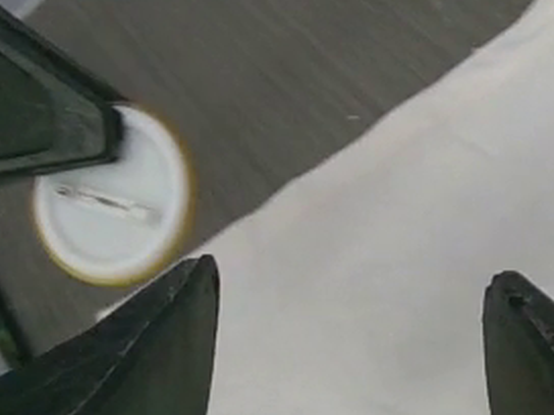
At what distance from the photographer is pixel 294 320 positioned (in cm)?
42.9

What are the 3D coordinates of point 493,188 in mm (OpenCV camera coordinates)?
(103, -9, 407)

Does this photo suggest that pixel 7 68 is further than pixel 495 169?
No

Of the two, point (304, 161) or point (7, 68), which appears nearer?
point (7, 68)

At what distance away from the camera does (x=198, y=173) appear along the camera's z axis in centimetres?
50.0

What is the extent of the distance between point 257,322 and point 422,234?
92mm

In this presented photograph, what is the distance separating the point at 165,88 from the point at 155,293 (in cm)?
42.4

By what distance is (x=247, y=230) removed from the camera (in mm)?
465

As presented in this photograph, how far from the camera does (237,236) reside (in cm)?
46.6

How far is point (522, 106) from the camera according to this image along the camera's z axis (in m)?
0.418

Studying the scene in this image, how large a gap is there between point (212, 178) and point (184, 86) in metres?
0.073

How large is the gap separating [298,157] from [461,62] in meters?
0.100

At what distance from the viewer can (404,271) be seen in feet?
1.351

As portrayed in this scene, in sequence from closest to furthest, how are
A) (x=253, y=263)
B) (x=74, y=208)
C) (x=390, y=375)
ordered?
1. (x=74, y=208)
2. (x=390, y=375)
3. (x=253, y=263)

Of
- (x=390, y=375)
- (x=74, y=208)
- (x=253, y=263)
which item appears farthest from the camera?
(x=253, y=263)

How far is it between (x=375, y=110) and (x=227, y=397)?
0.164m

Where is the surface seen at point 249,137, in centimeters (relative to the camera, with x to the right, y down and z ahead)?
(-1.4, -3.9, 49.4)

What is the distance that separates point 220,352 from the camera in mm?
440

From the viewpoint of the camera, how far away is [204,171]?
49.9 cm

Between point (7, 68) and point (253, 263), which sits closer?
point (7, 68)

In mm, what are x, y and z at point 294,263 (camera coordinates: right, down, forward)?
(10, 28, 443)

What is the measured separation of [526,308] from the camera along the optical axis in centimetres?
11.7

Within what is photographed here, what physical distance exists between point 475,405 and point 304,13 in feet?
0.838
